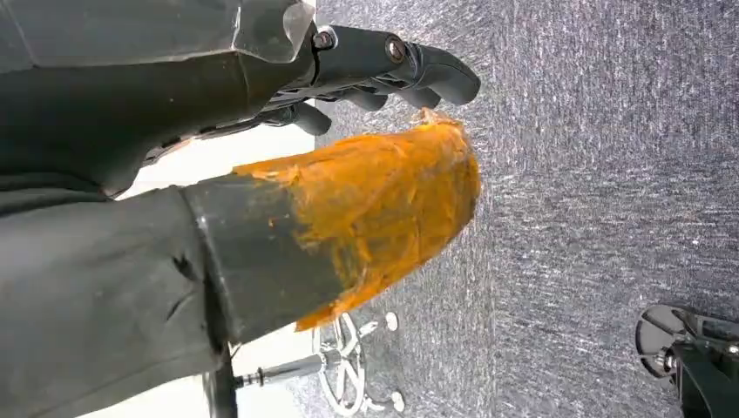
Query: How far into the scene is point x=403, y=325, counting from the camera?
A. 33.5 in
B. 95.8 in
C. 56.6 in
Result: A
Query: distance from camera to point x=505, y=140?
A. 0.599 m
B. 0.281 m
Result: A
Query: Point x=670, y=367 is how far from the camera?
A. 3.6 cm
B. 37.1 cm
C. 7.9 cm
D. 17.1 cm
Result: B
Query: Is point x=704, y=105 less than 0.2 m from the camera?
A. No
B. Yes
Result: A
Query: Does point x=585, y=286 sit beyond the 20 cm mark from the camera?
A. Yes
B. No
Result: A
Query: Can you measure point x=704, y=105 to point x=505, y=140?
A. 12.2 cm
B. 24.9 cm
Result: B
